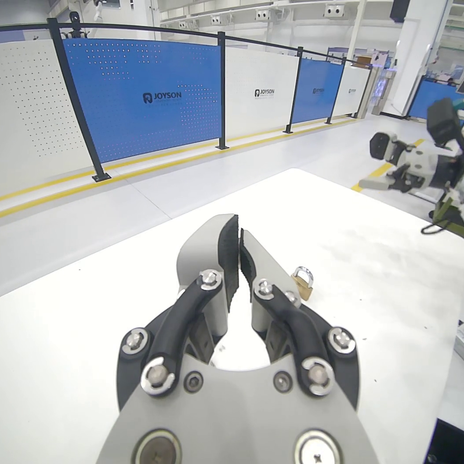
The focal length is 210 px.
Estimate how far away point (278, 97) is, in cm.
297.5
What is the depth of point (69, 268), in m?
0.39
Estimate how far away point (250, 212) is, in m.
0.57
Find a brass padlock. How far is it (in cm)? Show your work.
Pixel: (304, 285)
Opposite edges: (298, 266), (310, 294)
Span in the image = sqrt((310 - 298)**2 + (294 - 266)**2) = 30 px
Actual span ~ 5.3 cm
Depth = focal length * actual span / span in the image = 210 * 5.3 / 30 = 37.1 cm
